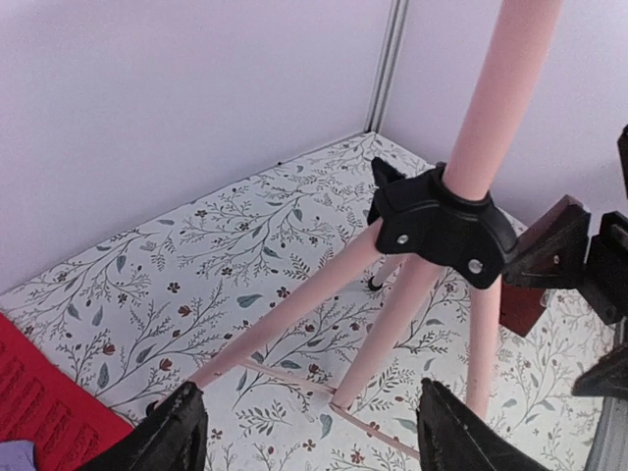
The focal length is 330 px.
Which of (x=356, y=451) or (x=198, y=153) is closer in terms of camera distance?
(x=356, y=451)

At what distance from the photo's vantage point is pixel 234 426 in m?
0.290

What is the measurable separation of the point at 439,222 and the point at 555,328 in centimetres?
48.3

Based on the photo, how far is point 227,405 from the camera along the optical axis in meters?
0.305

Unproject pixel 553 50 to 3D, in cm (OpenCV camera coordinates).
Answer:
(46.1, -34.3, 45.5)

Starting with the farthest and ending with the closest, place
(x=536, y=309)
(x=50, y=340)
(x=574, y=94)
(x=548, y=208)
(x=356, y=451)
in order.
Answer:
(x=548, y=208)
(x=574, y=94)
(x=536, y=309)
(x=50, y=340)
(x=356, y=451)

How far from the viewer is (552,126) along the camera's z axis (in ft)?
1.724

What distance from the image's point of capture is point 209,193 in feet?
1.853

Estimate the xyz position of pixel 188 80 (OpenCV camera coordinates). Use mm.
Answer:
(-170, -209, 413)

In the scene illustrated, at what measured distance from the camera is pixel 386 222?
11.9 centimetres

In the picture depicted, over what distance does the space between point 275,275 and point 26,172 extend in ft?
1.166

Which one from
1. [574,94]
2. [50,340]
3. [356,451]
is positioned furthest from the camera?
[574,94]

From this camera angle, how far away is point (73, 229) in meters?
0.394

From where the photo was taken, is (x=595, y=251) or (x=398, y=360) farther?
(x=398, y=360)

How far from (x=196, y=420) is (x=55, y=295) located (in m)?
0.413

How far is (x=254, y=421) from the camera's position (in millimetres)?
298

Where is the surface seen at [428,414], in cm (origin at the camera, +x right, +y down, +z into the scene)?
(3.4, 5.3, 8.4)

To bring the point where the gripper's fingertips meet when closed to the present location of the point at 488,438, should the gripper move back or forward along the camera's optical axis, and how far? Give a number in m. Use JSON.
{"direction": "back", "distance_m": 0.035}

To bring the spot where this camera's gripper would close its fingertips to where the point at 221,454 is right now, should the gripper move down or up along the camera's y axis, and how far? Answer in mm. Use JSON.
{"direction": "down", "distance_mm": 165}

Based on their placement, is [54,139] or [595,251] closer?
[595,251]

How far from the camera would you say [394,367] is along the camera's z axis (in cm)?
36.1

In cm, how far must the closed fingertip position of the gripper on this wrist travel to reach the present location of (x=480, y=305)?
8.1

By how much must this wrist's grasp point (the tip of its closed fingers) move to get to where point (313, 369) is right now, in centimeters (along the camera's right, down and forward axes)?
(0.3, 10.2, 25.7)

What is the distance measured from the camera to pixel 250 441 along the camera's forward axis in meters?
0.282

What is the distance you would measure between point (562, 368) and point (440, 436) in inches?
18.34

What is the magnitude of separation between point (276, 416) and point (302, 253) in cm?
23.4

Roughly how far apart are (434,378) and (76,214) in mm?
514
